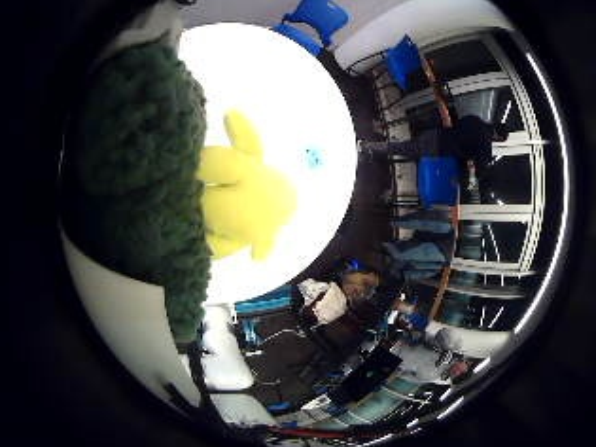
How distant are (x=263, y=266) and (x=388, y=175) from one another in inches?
87.07

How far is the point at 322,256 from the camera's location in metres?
1.41

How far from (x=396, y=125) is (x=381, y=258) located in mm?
2220

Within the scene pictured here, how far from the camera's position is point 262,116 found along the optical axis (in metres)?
0.35

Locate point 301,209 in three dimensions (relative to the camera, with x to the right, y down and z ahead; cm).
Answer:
(1.2, -4.7, 47.5)

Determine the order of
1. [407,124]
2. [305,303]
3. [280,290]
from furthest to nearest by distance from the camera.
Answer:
[407,124] > [305,303] > [280,290]

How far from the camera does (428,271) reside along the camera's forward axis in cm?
101.9

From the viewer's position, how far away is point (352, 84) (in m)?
1.26

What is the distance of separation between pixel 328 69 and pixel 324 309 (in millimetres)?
2735

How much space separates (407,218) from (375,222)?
65.5 cm

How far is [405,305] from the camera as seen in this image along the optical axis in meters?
0.73

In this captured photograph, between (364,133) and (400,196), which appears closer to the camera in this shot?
(364,133)

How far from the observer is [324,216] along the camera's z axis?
20.48 inches

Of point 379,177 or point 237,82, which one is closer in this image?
point 237,82

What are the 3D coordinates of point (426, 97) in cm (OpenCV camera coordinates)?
(205.3, -189.3, 101.0)

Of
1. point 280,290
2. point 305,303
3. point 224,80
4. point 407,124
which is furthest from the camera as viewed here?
point 407,124

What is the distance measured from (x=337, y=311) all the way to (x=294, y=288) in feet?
1.58

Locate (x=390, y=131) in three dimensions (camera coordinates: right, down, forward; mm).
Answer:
(1557, -1483, 1686)

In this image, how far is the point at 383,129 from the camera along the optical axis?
5.410 ft

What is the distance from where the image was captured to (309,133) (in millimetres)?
425

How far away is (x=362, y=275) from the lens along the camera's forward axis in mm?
1135

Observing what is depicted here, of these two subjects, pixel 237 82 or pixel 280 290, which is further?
pixel 280 290

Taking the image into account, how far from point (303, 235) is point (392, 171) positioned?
2.15 metres
